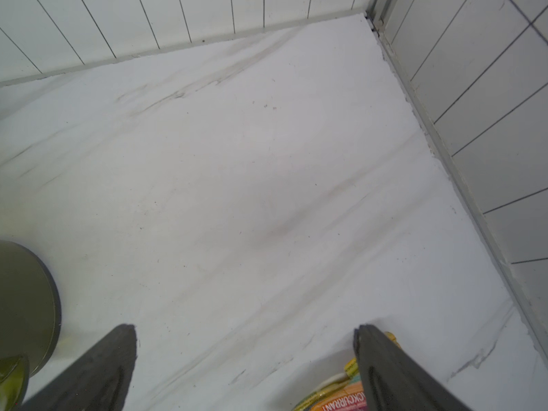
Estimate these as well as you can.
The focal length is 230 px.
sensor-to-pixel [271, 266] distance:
248 mm
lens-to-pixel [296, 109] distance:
322 mm
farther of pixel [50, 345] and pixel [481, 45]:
Pixel [481, 45]
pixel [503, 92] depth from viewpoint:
280 mm
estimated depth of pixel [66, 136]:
290 mm
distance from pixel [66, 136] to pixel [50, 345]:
249 mm
